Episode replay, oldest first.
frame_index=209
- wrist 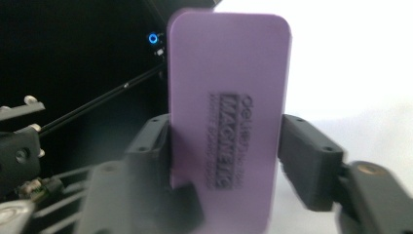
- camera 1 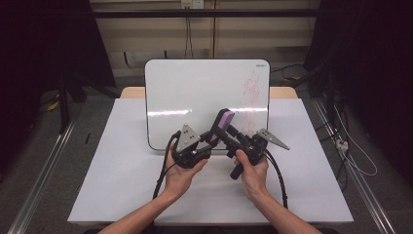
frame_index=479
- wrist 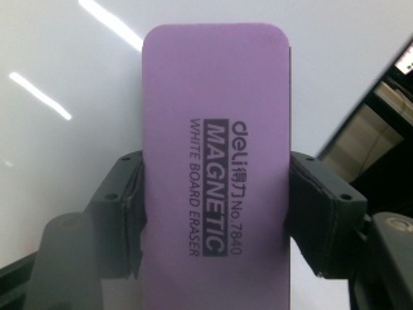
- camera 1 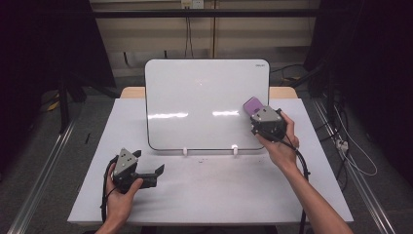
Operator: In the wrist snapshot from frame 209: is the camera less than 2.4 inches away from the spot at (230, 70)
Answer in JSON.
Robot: {"estimate": false}
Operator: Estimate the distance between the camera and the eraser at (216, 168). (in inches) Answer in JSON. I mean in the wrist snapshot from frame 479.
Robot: {"estimate_in": 3.3}
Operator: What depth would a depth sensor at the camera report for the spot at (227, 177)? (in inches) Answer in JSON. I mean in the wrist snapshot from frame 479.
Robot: {"estimate_in": 3.3}
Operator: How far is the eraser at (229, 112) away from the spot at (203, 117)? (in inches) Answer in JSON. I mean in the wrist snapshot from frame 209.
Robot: {"estimate_in": 0.4}
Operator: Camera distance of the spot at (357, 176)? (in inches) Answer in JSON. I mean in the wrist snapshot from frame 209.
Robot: {"estimate_in": 2.3}
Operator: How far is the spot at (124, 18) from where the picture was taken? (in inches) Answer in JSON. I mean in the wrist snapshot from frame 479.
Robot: {"estimate_in": 4.5}
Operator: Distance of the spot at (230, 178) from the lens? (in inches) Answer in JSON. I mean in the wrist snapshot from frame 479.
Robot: {"estimate_in": 3.3}
